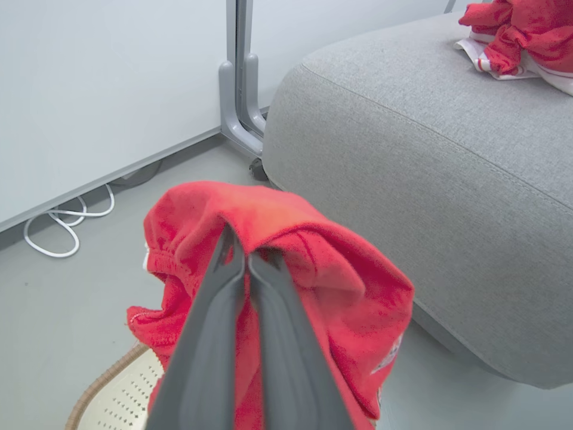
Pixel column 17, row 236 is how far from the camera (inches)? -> 21.9 in
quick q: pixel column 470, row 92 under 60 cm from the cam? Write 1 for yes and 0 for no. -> 1
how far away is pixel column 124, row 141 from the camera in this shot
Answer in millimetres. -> 583 mm
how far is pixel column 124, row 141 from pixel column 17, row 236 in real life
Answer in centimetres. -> 31.2 cm
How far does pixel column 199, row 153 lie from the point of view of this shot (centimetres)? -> 80.7 cm
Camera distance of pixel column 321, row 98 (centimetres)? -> 42.8 cm
